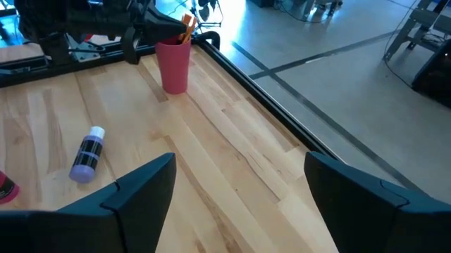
gripper tip distance to the pink cup (millimeters): 411
